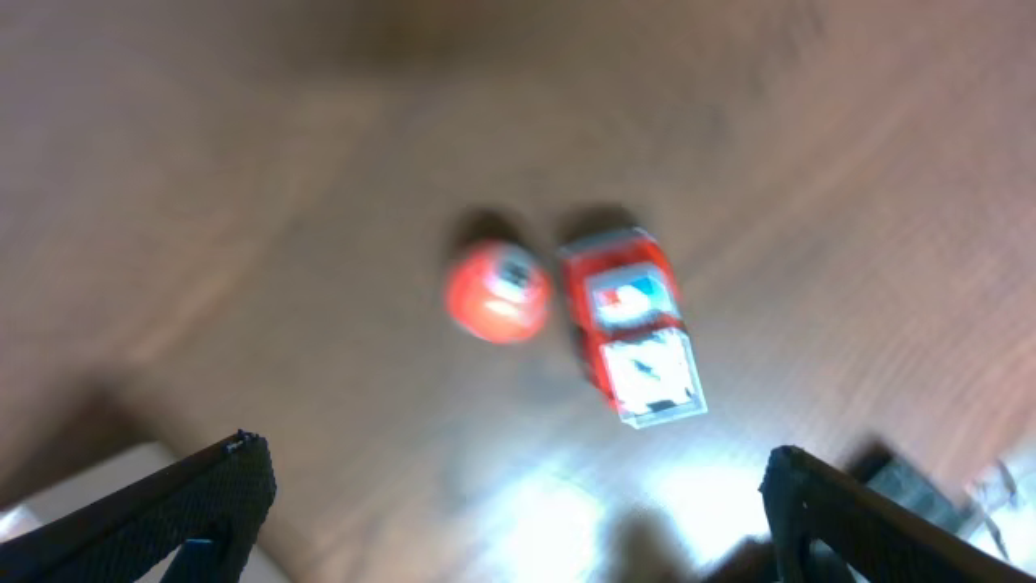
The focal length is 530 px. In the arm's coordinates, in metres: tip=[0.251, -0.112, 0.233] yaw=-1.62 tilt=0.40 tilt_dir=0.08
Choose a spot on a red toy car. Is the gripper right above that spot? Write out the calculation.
Red toy car: pixel (620, 282)
Where the gripper would land: (535, 330)
Error right in the image ≈ 0.044 m
Error up in the image ≈ 0.032 m
Image right, in the arm's axes = (cos(yaw), sin(yaw)) = (cos(-1.62), sin(-1.62)) = (-0.049, -0.999)
Image up, in the arm's axes = (-sin(yaw), cos(yaw)) = (0.999, -0.049)
Move = error right × image right + error up × image up = 0.044 × (-0.049, -0.999) + 0.032 × (0.999, -0.049) = (0.030, -0.046) m
Target = tip + move = (0.251, -0.112) + (0.030, -0.046) = (0.281, -0.158) m
Distance to move = √(0.030² + (-0.046)²) = 0.055 m
Lined up (within 0.02 m)? 0.055 ≥ 0.02, so no
